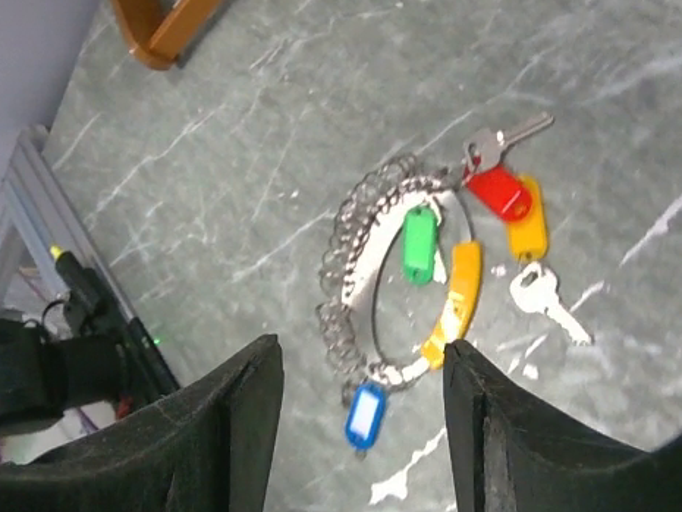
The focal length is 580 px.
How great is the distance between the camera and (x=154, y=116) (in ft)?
1.712

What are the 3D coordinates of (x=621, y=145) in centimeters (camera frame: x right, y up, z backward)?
(14.1, 5.6, -28.2)

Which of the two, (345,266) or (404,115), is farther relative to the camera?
(345,266)

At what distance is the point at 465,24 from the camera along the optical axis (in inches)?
13.15

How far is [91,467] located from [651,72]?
0.295 m

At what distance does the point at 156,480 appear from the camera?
0.222ft

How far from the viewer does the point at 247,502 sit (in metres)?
0.110

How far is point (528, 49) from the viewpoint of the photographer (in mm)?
311

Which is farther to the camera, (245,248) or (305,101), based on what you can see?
(245,248)

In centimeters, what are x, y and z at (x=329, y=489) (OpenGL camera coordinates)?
(-0.8, -16.8, -40.9)

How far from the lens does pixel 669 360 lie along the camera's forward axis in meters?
0.269

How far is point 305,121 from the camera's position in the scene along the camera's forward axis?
0.412 metres

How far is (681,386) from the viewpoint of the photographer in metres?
0.266

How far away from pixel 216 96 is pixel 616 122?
0.308 metres

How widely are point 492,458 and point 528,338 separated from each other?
0.246 meters

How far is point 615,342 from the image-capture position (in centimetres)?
28.5

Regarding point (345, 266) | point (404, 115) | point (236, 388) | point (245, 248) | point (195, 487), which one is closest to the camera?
point (195, 487)

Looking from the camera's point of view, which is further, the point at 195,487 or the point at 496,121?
the point at 496,121

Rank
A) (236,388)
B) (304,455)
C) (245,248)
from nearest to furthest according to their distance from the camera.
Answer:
(236,388) < (304,455) < (245,248)

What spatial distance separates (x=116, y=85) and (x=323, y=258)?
294mm

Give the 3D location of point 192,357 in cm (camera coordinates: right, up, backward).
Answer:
(-12.6, -8.7, -50.0)

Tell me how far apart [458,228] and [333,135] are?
0.115 metres

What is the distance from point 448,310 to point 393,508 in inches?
5.59
